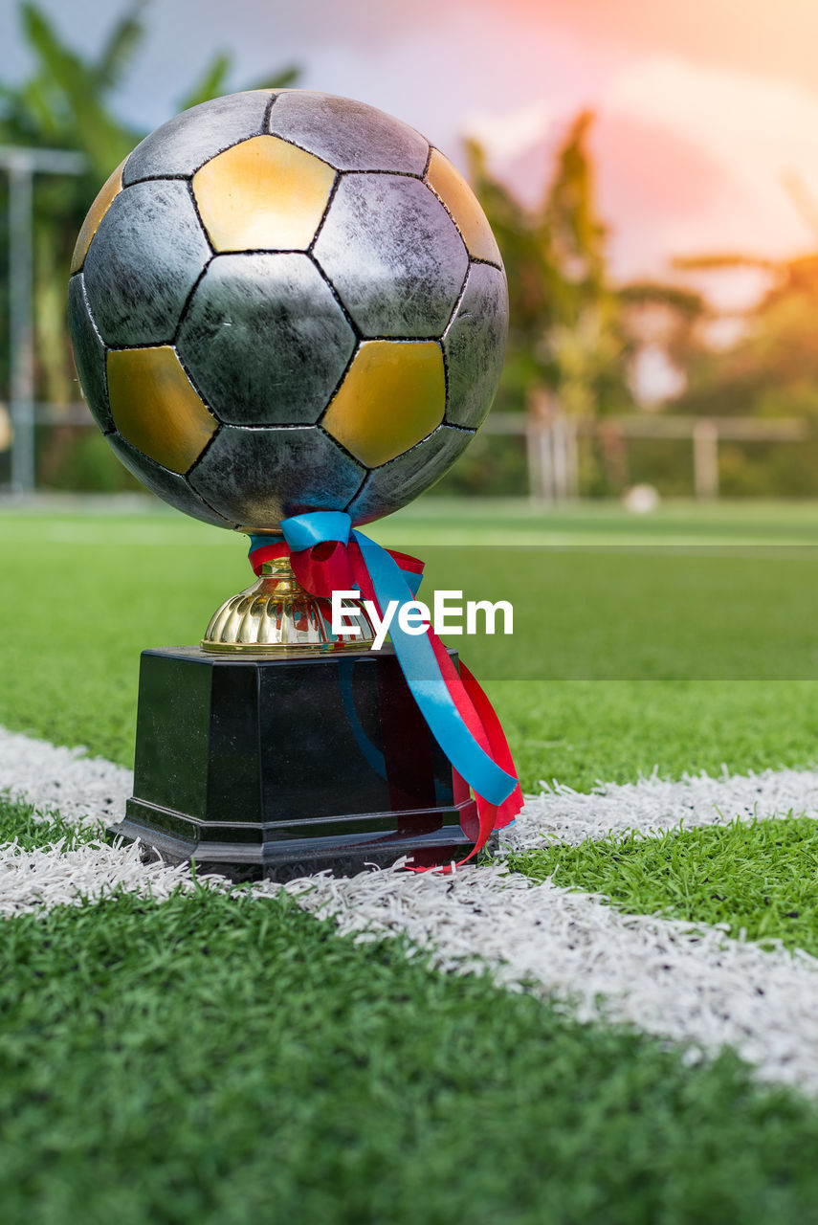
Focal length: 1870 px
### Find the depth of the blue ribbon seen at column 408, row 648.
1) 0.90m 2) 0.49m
1

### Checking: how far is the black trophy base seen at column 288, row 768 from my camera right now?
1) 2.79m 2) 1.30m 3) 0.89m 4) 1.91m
3

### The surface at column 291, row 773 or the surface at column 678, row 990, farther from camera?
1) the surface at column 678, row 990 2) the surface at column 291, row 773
2

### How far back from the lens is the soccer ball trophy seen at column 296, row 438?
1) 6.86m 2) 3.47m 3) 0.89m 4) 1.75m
3

